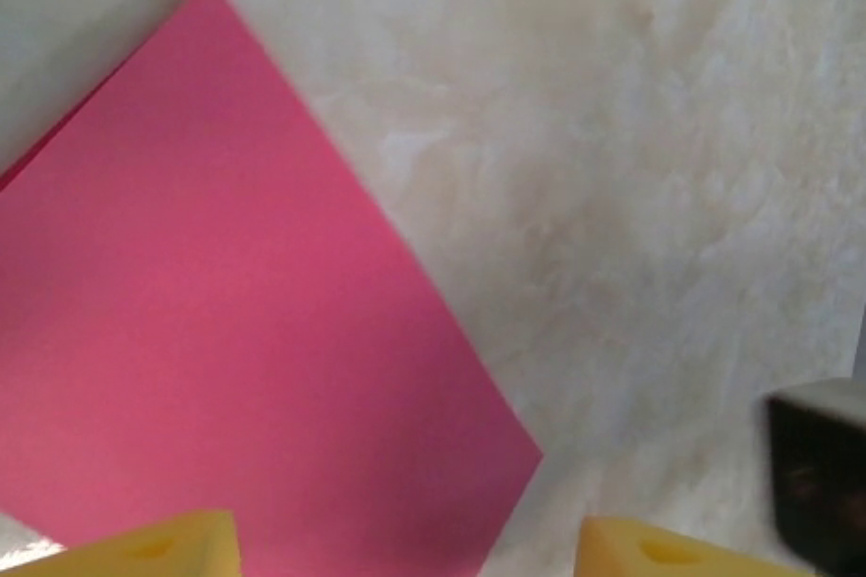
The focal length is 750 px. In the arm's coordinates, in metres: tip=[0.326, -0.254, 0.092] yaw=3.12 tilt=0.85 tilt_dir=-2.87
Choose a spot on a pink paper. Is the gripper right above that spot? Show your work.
Pink paper: at (182, 319)
Where the gripper would land: (114, 389)
Error right in the picture: about 0.016 m
Error up in the picture: about 0.011 m
Picture right, in the arm's axes = (cos(yaw), sin(yaw)) = (cos(3.12), sin(3.12)) = (-1.000, 0.022)
Picture up, in the arm's axes = (-sin(yaw), cos(yaw)) = (-0.022, -1.000)
Move = error right * picture right + error up * picture up = 0.016 * (-1.000, 0.022) + 0.011 * (-0.022, -1.000) = (-0.016, -0.011) m
Target = tip + move = (0.326, -0.254) + (-0.016, -0.011) = (0.310, -0.265) m
Distance to move = sqrt((-0.016)^2 + (-0.011)^2) = 0.019 m
Lined up (within 0.02 m)? 0.019 < 0.02, so yes
